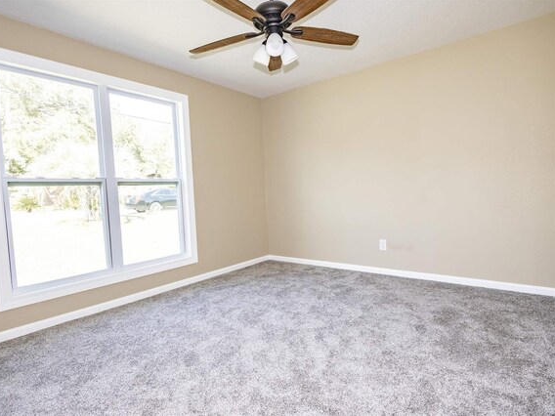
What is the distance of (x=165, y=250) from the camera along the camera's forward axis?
3.60 m

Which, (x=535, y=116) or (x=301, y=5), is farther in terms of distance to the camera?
(x=535, y=116)

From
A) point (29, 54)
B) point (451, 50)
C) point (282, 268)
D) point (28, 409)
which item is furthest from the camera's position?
point (282, 268)

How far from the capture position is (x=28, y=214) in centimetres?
257

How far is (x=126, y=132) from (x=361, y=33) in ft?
8.50

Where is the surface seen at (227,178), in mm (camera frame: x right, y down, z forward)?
(-702, -417, 4174)

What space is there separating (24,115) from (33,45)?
59 centimetres

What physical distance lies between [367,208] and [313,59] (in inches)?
75.0

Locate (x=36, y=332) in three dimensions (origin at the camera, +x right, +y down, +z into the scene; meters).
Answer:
(-2.00, 1.04, 2.51)

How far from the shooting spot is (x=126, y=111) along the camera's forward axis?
10.5 feet

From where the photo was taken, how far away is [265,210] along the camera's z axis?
189 inches

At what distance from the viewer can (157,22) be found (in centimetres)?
256

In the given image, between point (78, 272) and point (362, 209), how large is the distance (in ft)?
10.5

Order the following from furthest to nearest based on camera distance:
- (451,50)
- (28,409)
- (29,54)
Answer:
(451,50), (29,54), (28,409)

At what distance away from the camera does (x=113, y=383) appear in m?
1.79

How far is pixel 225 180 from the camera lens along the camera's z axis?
13.6 ft

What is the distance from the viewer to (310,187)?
4.29 metres

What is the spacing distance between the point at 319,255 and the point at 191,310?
2.03 metres

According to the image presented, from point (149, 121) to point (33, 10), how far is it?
1.30 m

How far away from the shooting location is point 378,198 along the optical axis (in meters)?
3.68

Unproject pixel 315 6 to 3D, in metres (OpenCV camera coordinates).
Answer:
(0.22, -1.16, 1.69)

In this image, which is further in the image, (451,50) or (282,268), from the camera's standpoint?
(282,268)
